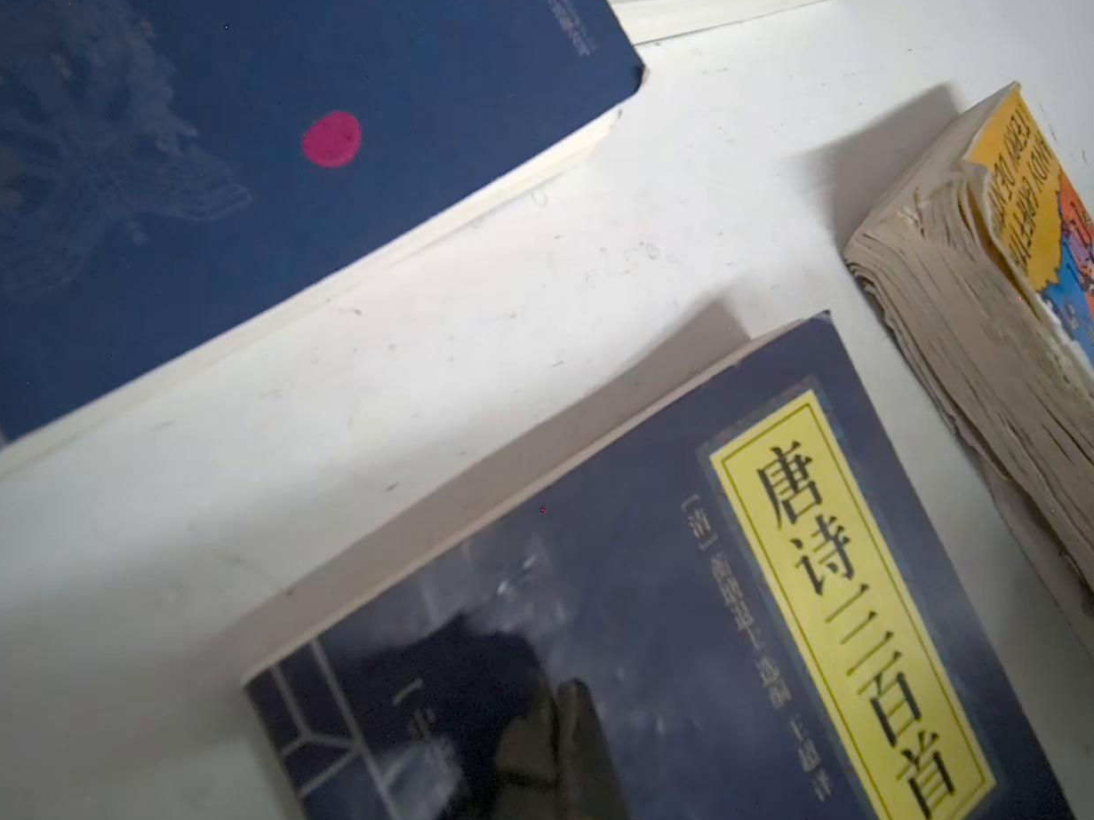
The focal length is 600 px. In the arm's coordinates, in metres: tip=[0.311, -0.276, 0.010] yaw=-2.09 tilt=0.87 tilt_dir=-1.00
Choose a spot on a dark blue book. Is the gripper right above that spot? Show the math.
Dark blue book: pixel (722, 572)
Going straight down, the gripper lands at: (521, 699)
Gap right in the picture ≈ 0.035 m
Gap up in the picture ≈ 0.020 m
Picture right, in the arm's axes = (cos(yaw), sin(yaw)) = (cos(-2.09), sin(-2.09)) = (-0.496, -0.868)
Picture up, in the arm's axes = (-sin(yaw), cos(yaw)) = (0.868, -0.496)
Move = gap right × picture right + gap up × picture up = 0.035 × (-0.496, -0.868) + 0.020 × (0.868, -0.496) = (0.000, -0.040) m
Target = tip + move = (0.311, -0.276) + (0.000, -0.040) = (0.311, -0.316) m
Distance to move = √(0.000² + (-0.040)²) = 0.040 m
Lined up (within 0.02 m)? 0.040 ≥ 0.02, so no
